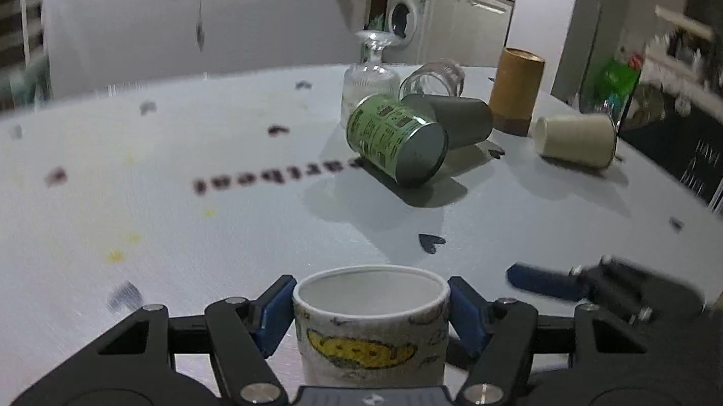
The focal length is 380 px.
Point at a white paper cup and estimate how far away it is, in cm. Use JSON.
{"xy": [371, 325], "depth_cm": 10.4}
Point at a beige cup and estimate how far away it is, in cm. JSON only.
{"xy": [576, 140], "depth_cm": 43.4}
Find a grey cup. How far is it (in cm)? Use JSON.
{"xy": [462, 125], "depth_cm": 40.6}
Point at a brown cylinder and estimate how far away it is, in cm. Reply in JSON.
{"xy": [517, 90], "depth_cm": 48.0}
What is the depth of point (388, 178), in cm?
38.2
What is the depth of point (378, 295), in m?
0.144
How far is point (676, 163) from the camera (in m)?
1.210
